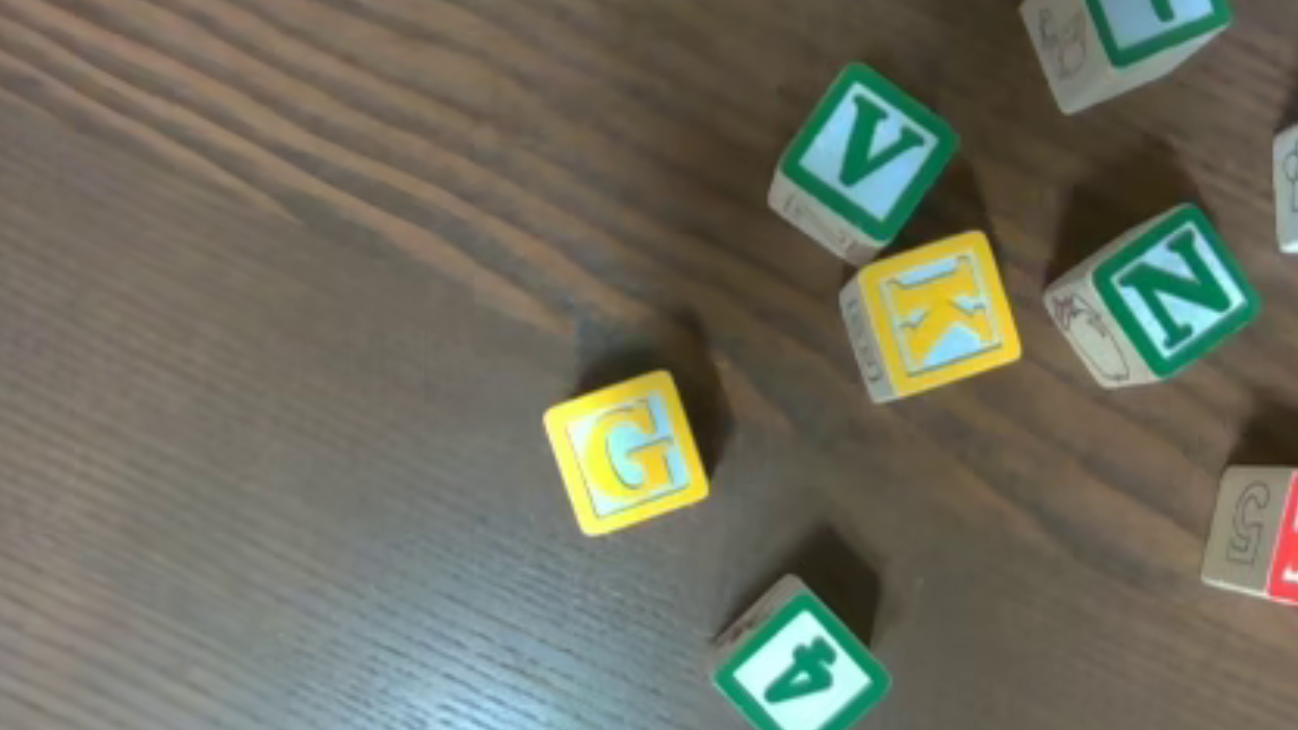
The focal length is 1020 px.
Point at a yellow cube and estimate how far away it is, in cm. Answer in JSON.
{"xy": [622, 438], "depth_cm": 22.5}
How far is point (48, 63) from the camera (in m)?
0.25
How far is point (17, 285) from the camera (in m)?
0.25
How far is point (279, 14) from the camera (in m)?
0.25
